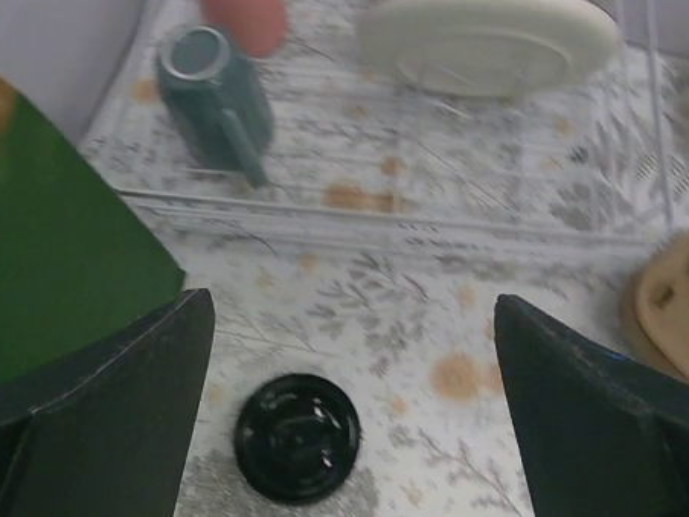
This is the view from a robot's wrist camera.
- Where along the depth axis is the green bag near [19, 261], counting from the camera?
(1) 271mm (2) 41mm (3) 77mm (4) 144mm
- (1) 271mm
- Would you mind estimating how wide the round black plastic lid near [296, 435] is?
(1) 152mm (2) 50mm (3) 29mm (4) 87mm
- (4) 87mm
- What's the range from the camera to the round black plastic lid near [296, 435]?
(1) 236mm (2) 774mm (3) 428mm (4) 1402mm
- (3) 428mm
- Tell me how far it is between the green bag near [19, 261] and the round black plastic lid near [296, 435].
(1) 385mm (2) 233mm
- (2) 233mm
